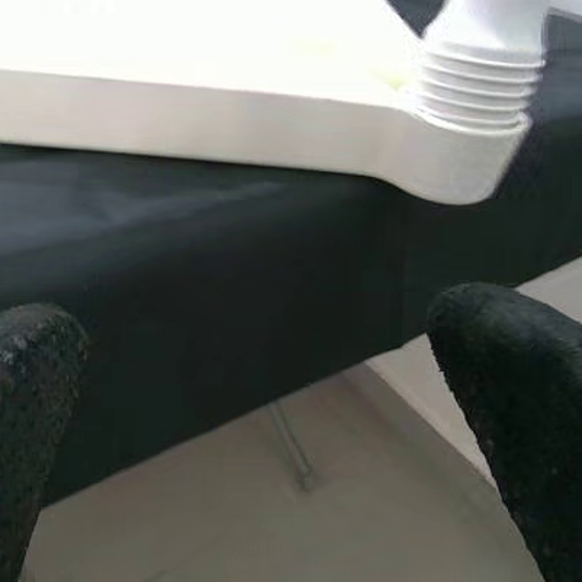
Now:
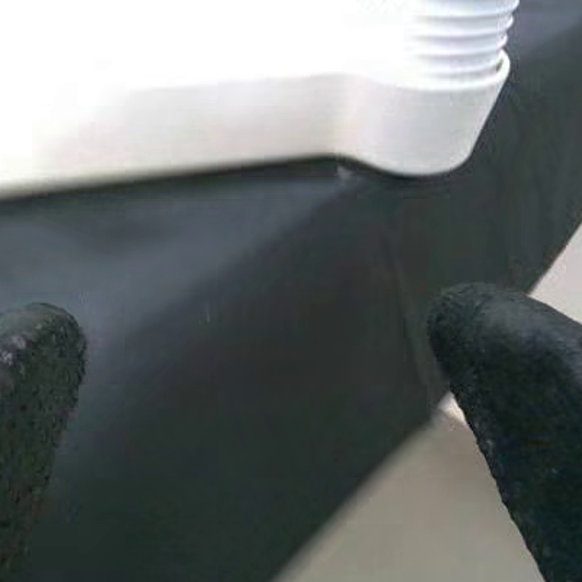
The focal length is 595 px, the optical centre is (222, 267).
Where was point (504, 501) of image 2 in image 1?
on the gripper
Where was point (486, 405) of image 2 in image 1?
on the gripper
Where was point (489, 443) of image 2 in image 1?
on the gripper
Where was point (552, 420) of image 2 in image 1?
on the gripper
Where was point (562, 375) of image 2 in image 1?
on the gripper
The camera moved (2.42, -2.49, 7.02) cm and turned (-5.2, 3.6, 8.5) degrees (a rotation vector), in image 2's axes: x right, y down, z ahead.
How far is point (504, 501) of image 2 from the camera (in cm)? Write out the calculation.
In image 1: it moves with the camera, so can't triangulate
Depth by eye ≈ 8.1 cm
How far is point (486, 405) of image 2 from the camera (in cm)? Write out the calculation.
In image 1: it moves with the camera, so can't triangulate
Depth by eye ≈ 8.5 cm
